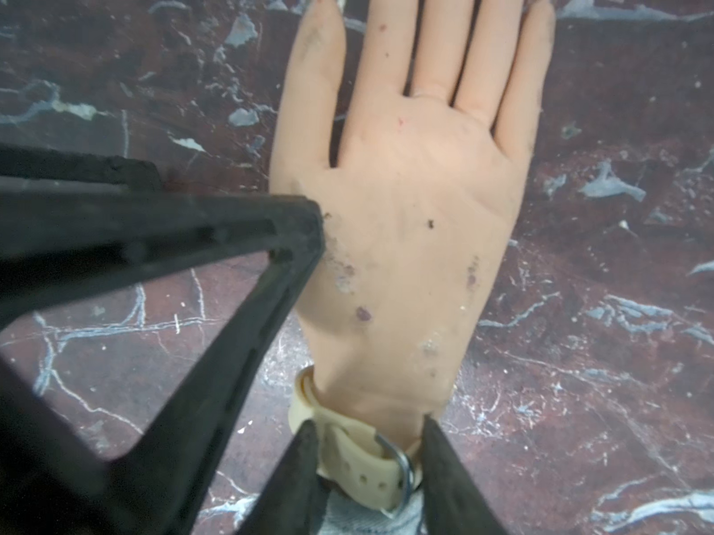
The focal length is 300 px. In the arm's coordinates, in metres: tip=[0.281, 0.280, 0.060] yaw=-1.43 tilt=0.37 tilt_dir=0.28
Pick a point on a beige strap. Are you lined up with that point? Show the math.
Beige strap: at (358, 463)
Where the gripper would land: (369, 434)
Error right in the image ≈ -0.002 m
Error up in the image ≈ -0.003 m
Image right, in the arm's axes = (cos(yaw), sin(yaw)) = (cos(-1.43), sin(-1.43)) = (0.140, -0.990)
Image up, in the arm's axes = (-sin(yaw), cos(yaw)) = (0.990, 0.140)
Move = error right × image right + error up × image up = -0.002 × (0.140, -0.990) + (-0.003) × (0.990, 0.140) = (-0.003, 0.002) m
Target = tip + move = (0.281, 0.280) + (-0.003, 0.002) = (0.278, 0.282) m
Length of the move = √((-0.003)² + 0.002²) = 0.004 m
Lined up (within 0.02 m)? 0.004 < 0.02, so yes
